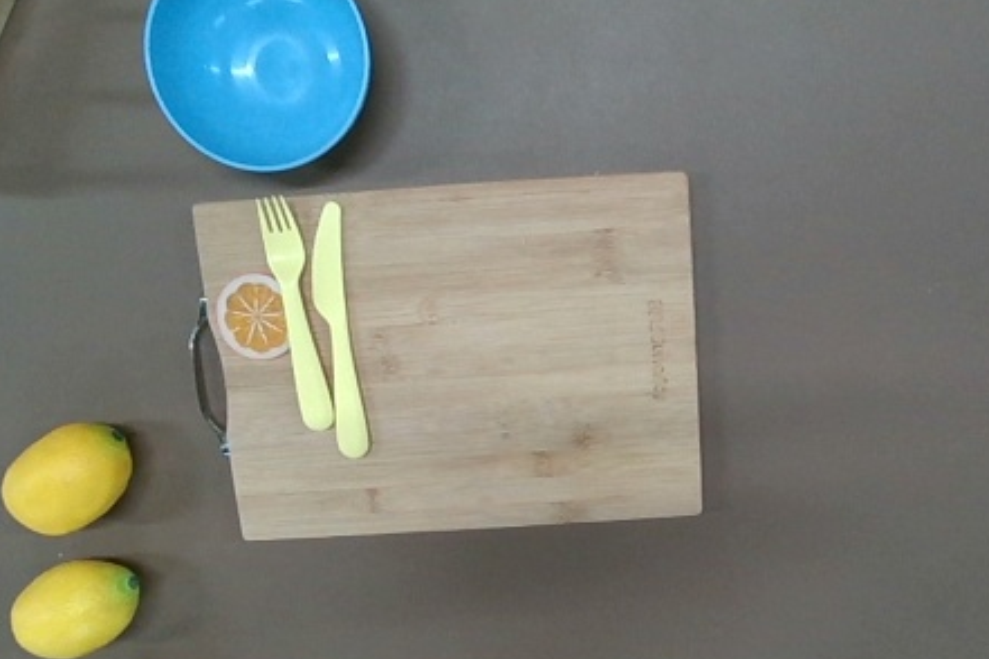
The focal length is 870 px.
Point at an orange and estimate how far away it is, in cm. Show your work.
Location: (247, 308)
Edge pixels: (246, 277), (255, 357)
Apparent size = sqrt((255 - 246)^2 + (357 - 277)^2) = 81 px
Real size ≈ 5.4 cm
Distance = focal length * real size / apparent size = 870 * 5.4 / 81 = 58.0 cm
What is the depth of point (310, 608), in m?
0.639
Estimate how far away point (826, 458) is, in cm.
61.9
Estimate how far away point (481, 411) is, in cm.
60.1
